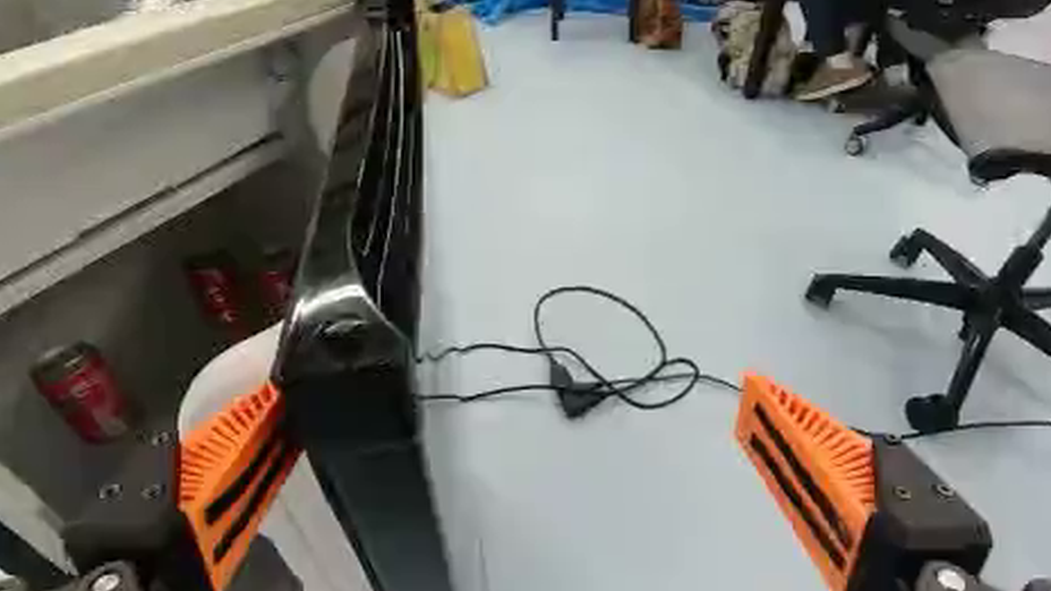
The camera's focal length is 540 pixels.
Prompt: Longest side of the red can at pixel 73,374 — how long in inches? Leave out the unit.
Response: 4.4

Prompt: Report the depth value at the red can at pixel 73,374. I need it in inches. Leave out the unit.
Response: 20.1

